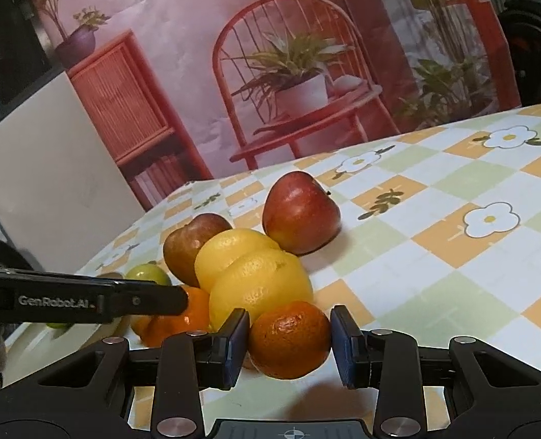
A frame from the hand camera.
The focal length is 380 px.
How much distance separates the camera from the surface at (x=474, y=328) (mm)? around 159mm
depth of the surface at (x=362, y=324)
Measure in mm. around 204mm
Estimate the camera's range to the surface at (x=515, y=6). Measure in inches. around 35.9in
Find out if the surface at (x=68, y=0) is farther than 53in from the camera no
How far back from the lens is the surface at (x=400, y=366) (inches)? around 3.0in
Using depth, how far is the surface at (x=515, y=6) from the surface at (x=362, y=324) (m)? around 1.280m
